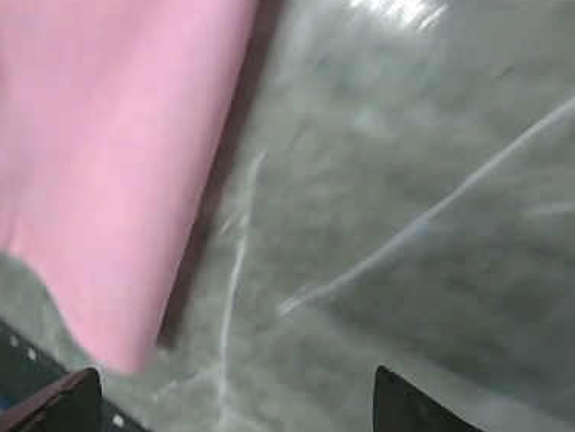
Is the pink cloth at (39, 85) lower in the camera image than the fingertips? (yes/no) No.
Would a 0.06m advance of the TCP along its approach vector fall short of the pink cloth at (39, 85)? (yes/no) Yes.
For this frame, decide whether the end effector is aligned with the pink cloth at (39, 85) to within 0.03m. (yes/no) No.
